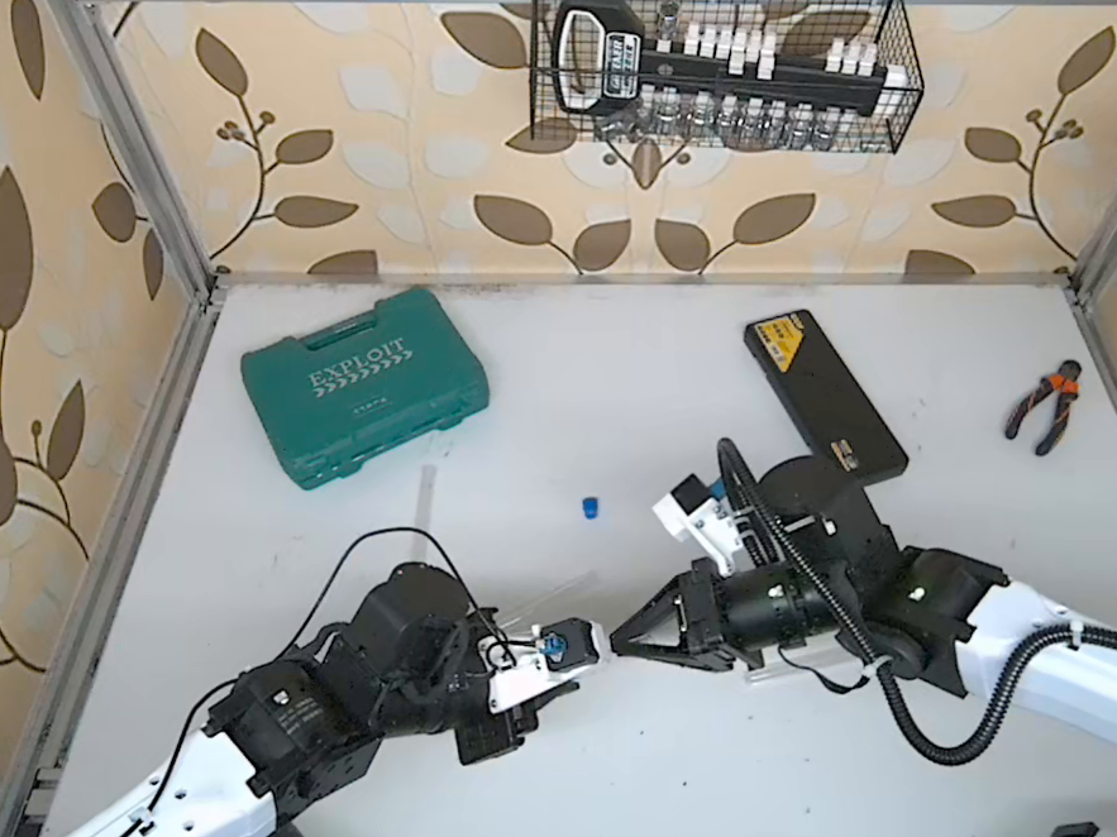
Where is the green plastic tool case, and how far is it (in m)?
(333, 397), 1.048 m
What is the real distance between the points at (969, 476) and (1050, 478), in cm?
9.2
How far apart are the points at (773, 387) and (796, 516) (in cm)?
51.4
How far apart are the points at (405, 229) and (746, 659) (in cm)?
74.0
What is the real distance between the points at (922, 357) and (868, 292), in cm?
13.1
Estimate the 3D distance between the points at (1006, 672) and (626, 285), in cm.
80.2
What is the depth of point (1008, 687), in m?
0.524
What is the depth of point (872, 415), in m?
1.078
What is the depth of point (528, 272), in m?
1.251
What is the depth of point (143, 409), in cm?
115.5
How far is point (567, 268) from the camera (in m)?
1.259
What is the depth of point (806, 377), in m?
1.107
